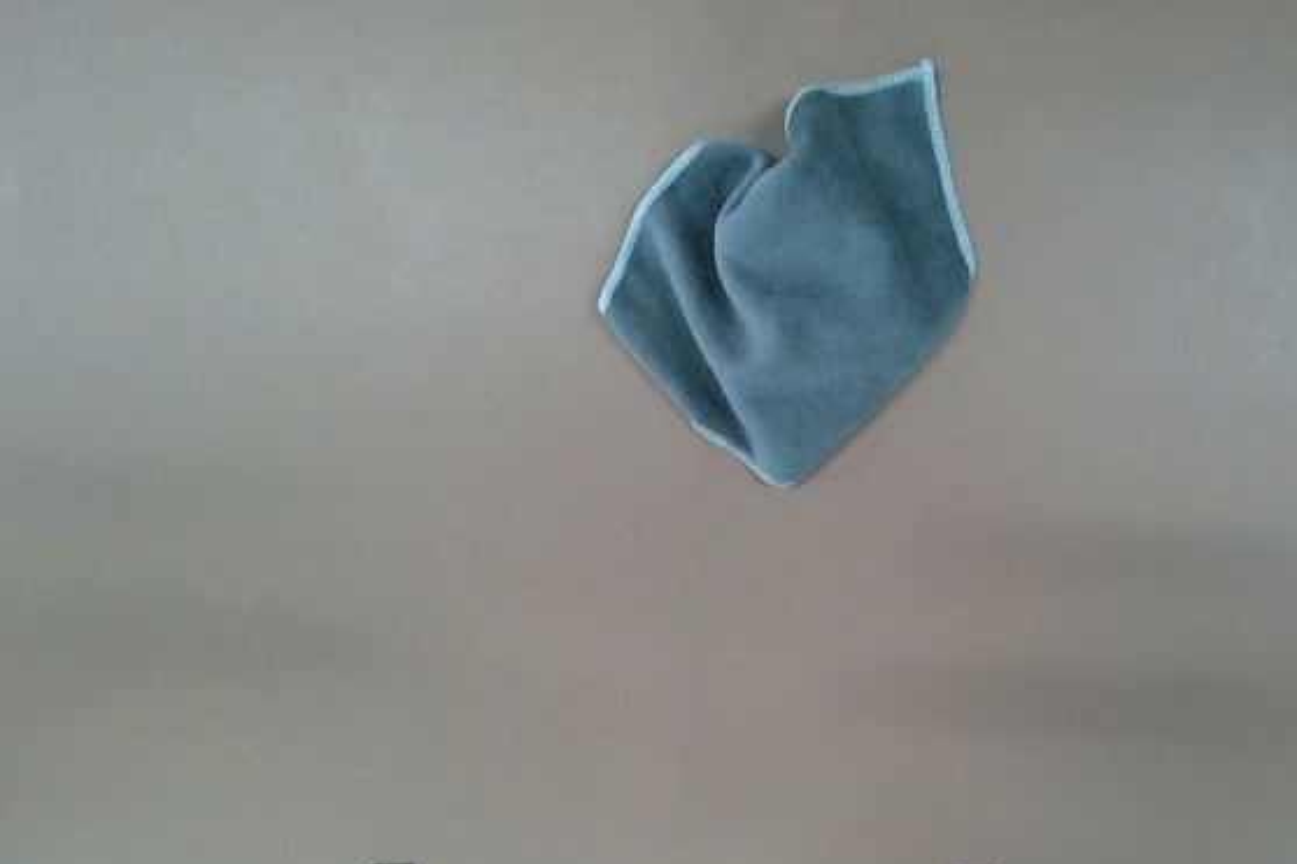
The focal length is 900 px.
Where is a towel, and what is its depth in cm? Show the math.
Pixel: (778, 289)
Edges: (668, 394), (940, 122)
Span in the image = sqrt((940 - 668)^2 + (394 - 122)^2) = 385 px
Real span ≈ 20.8 cm
Depth = focal length * real span / span in the image = 900 * 20.8 / 385 = 48.6 cm
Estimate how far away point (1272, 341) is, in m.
0.50
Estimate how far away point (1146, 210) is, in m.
0.49
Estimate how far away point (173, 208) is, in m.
0.51
